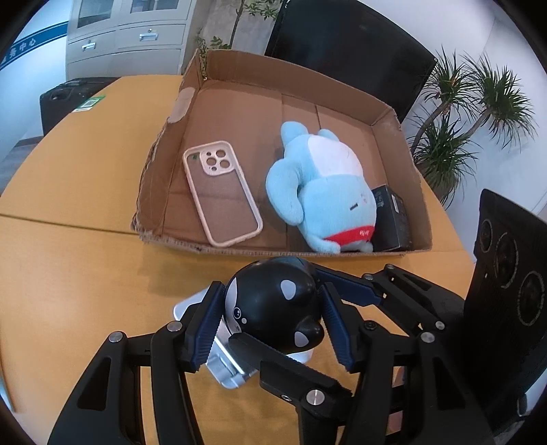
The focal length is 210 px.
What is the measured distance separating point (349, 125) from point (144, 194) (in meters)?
0.441

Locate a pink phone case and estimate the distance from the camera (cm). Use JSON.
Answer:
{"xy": [222, 192], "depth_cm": 28.7}

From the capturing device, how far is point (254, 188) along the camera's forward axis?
306 millimetres

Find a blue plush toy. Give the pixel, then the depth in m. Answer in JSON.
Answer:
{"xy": [324, 192], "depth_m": 0.248}

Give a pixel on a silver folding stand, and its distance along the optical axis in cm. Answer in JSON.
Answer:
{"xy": [226, 369], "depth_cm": 16.8}

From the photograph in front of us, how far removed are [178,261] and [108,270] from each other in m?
0.099

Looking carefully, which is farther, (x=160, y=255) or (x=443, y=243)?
(x=443, y=243)

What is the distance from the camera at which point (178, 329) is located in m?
0.077

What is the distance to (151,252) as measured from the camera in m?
0.242

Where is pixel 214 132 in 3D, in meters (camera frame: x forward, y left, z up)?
(0.314, 0.089, 0.150)

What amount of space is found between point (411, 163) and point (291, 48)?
102.1cm

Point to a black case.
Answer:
[65,99]

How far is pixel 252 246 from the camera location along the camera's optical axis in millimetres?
279

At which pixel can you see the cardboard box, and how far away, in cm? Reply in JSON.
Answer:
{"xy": [177, 113], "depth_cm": 22.8}

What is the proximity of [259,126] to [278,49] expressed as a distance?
0.991m

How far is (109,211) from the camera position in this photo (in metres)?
0.252

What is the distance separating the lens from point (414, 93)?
0.964 metres

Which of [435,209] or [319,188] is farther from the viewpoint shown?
[435,209]

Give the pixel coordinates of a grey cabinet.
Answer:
(127, 37)

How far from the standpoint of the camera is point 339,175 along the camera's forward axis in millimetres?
253

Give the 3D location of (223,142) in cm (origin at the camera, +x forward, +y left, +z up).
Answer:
(30.3, 7.1, 12.6)

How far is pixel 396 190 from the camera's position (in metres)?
0.397

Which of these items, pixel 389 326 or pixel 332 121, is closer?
pixel 389 326
